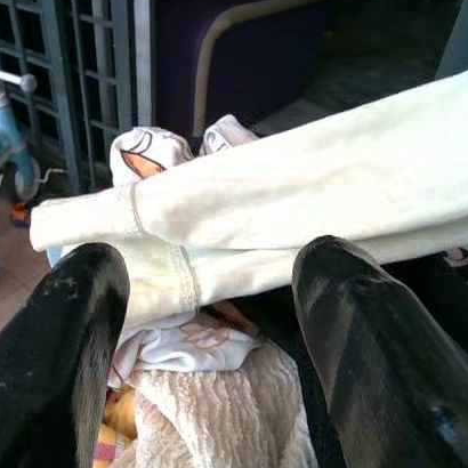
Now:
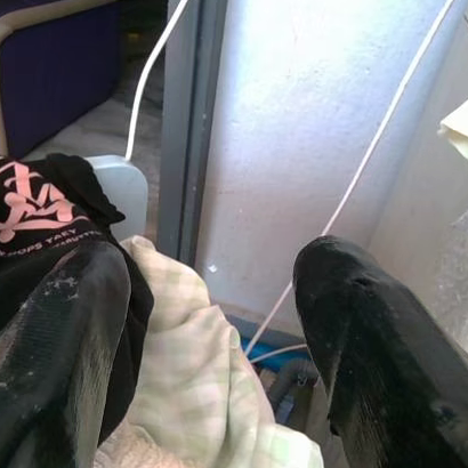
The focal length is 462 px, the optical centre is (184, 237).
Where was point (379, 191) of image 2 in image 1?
out of view
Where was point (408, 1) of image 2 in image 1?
out of view
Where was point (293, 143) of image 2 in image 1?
out of view
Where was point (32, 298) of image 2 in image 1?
on the gripper
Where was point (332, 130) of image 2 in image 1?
out of view
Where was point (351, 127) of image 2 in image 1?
out of view
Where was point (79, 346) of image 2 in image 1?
on the gripper
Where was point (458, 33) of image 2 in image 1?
out of view
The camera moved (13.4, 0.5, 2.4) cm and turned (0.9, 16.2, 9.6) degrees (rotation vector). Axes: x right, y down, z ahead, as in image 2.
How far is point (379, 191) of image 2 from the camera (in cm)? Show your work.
Match in image 1: out of view, so can't triangulate
Estimated depth ~ 79.4 cm
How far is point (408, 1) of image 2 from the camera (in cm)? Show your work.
Match in image 1: out of view, so can't triangulate
Estimated depth ~ 62.6 cm
